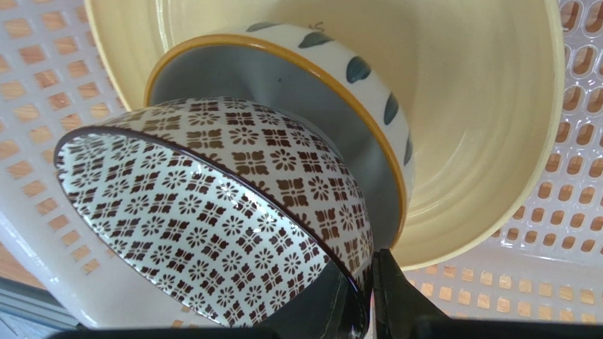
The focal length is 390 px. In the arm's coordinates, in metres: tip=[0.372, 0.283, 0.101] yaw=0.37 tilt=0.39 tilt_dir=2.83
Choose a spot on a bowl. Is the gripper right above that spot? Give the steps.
Bowl: pixel (276, 64)
Going straight down, the gripper lands at: (402, 160)
Gap right in the picture ≈ -0.026 m
Gap up in the picture ≈ 0.069 m
Picture right, in the arm's axes = (cos(yaw), sin(yaw)) = (cos(0.37), sin(0.37)) = (0.932, 0.362)
Picture up, in the arm's axes = (-sin(yaw), cos(yaw)) = (-0.362, 0.932)
Move = gap right · picture right + gap up · picture up = -0.026 · (0.932, 0.362) + 0.069 · (-0.362, 0.932) = (-0.049, 0.055) m
New position = tip + move = (0.372, 0.283) + (-0.049, 0.055) = (0.323, 0.338) m
Distance to move = √((-0.049)² + 0.055²) = 0.074 m
Lined up (within 0.02 m)? 0.074 ≥ 0.02, so no
